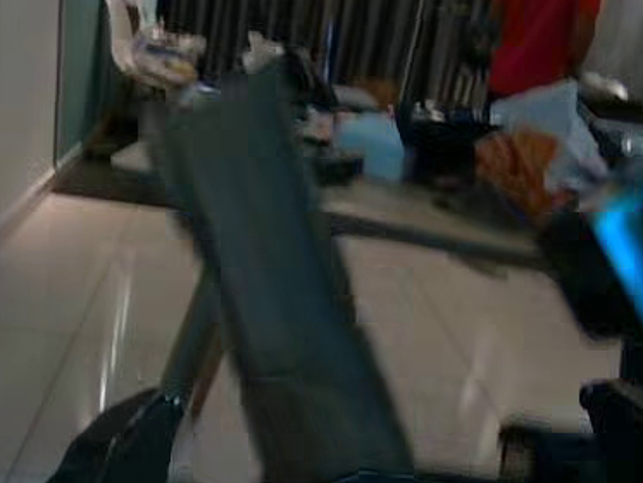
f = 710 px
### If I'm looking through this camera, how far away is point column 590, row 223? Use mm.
Approximately 179 mm.

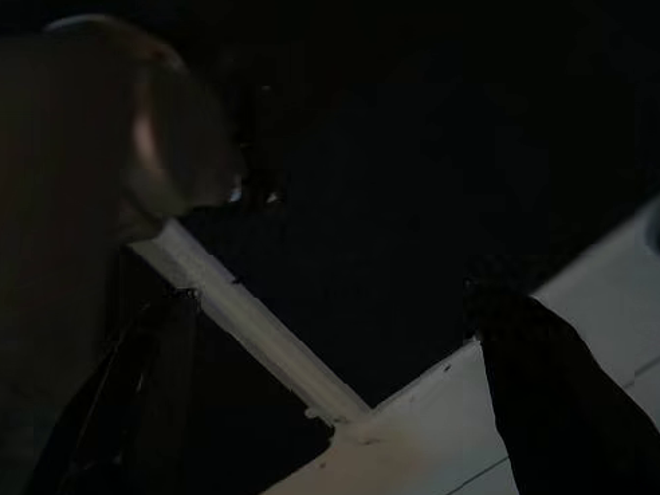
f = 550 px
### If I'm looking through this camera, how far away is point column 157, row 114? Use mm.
Approximately 236 mm.

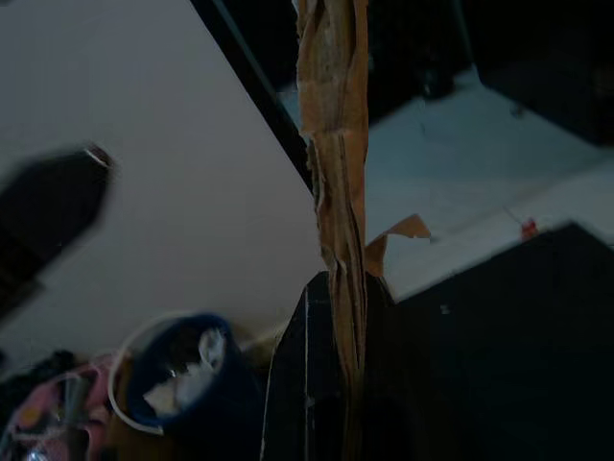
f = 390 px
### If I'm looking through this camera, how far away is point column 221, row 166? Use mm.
Approximately 829 mm.

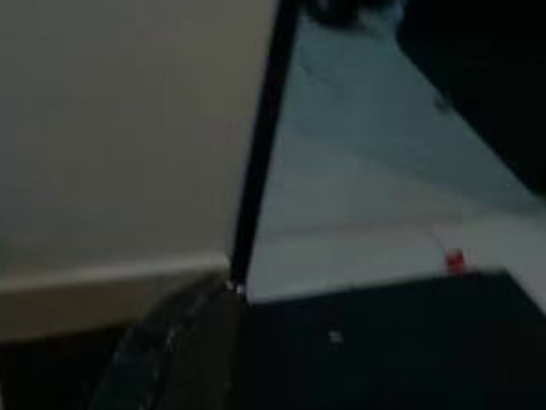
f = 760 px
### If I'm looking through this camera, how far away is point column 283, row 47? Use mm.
Approximately 905 mm.

